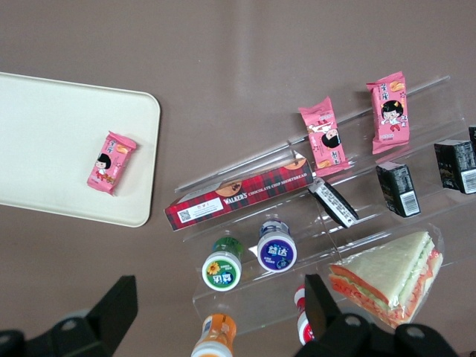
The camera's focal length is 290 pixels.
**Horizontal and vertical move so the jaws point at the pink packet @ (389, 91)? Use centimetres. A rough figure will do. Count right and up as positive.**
24, 15

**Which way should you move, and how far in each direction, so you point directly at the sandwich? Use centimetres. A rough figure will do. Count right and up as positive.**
18, -8

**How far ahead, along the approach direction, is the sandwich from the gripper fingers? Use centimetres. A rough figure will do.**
17

